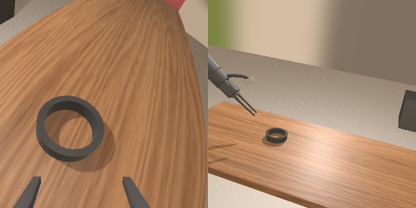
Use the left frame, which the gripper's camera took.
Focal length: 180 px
side shift to align with the roll of tape at pixel column 75, row 107 - left: 1.0 centimetres
fingertip advance needed to reach the roll of tape at pixel column 75, row 107 - 16.1 centimetres
the roll of tape at pixel column 75, row 107 above/below tool axis (wrist cam) - up: 1.7 centimetres
